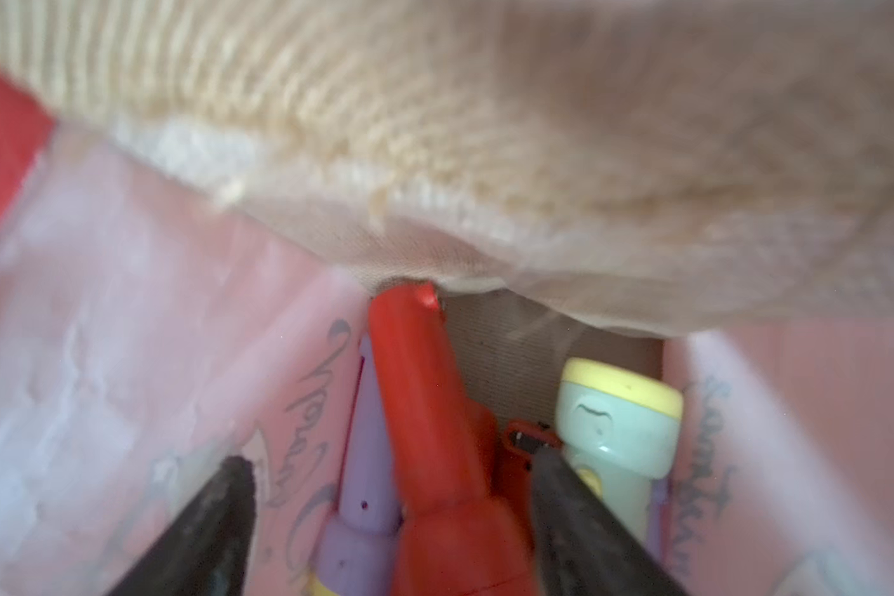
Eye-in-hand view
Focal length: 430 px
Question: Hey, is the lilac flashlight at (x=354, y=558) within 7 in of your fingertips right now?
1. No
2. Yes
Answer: 2

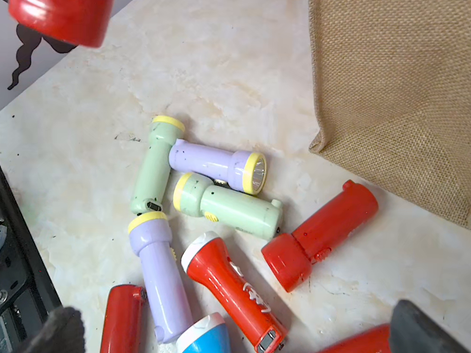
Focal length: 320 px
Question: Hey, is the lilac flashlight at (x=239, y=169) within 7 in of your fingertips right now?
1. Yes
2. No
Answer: 2

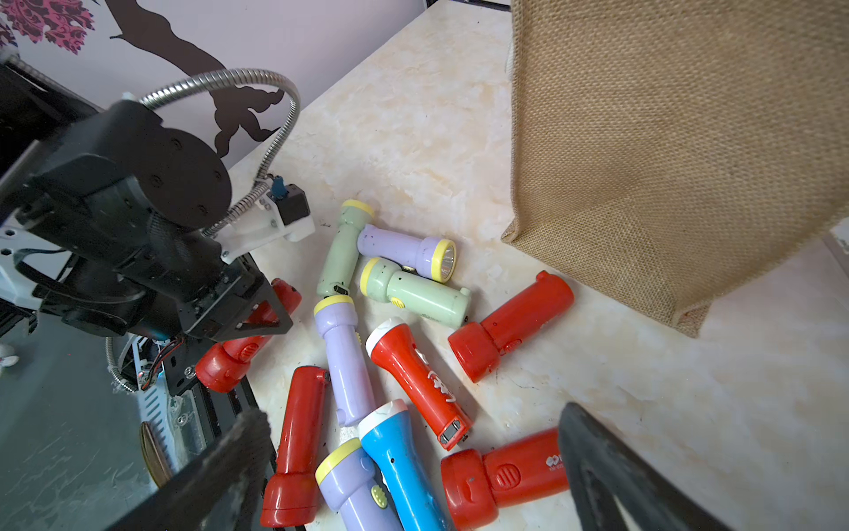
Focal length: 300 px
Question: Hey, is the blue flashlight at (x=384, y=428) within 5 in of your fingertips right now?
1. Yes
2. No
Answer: 2

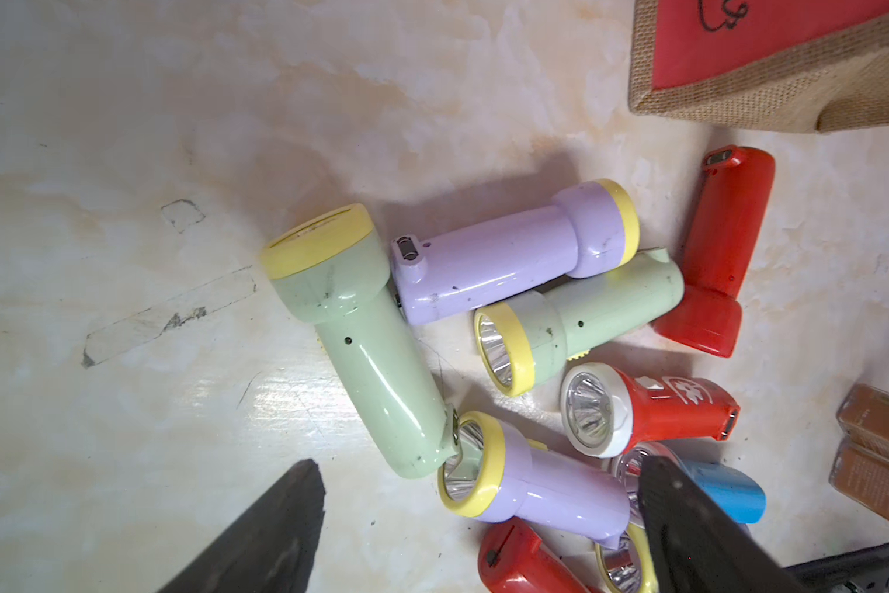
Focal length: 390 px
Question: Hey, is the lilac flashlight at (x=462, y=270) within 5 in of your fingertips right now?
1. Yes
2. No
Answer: 1

